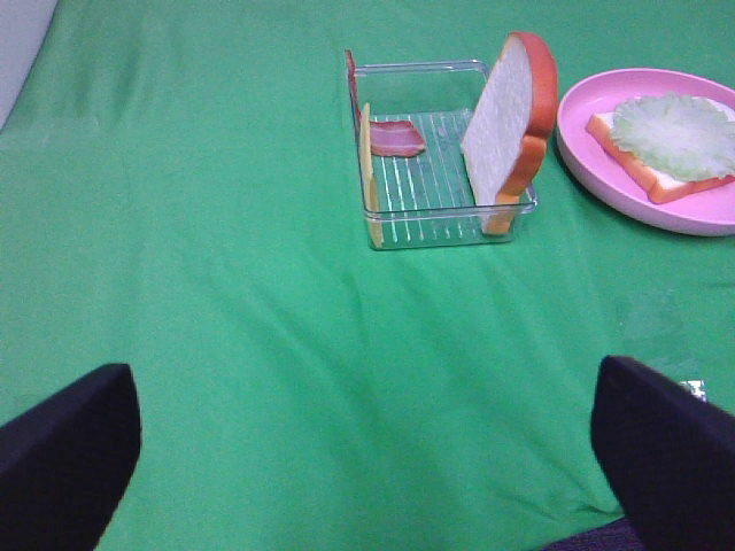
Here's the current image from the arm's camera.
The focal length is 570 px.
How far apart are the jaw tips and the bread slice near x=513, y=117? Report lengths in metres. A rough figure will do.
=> 0.34 metres in a straight line.
